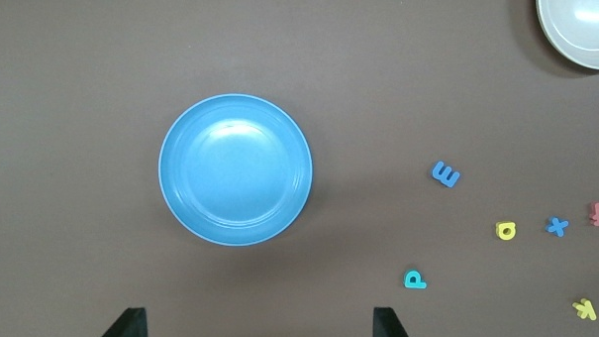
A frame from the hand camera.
whats the distance gripper tips -> the blue plate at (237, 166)
Answer in cm. Roughly is fine.

approx. 36cm

